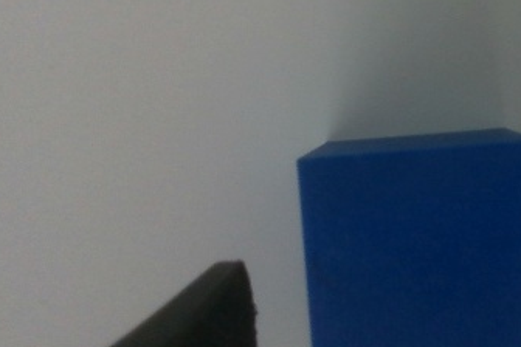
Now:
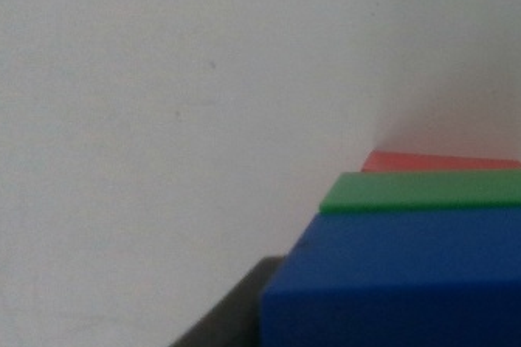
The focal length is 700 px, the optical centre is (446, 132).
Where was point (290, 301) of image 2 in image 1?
on the gripper
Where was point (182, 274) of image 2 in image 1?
out of view
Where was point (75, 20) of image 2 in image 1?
out of view
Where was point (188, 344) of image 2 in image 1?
on the gripper
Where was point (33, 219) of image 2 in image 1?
out of view
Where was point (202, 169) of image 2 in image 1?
out of view
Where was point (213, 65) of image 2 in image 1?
out of view
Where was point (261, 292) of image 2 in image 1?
on the gripper
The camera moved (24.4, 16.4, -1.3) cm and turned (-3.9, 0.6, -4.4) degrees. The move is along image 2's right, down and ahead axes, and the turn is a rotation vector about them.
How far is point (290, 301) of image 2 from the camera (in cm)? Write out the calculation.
Same point in image 1: it moves with the camera, so can't triangulate
Depth ~ 9.1 cm
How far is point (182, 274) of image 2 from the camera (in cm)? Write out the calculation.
Same point in image 1: out of view, so can't triangulate
Depth ~ 22.7 cm
